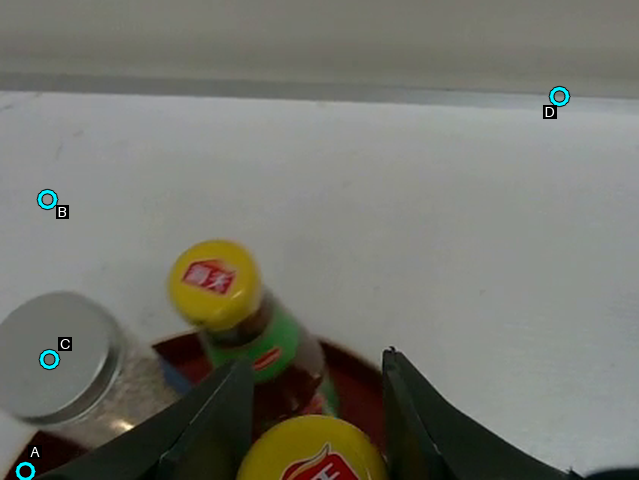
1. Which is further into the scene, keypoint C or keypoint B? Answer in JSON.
{"result": "keypoint B"}
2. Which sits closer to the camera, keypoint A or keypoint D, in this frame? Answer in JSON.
{"result": "keypoint A"}
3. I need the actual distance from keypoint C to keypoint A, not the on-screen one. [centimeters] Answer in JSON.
{"result_cm": 16}
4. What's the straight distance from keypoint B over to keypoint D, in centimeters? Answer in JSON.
{"result_cm": 42}
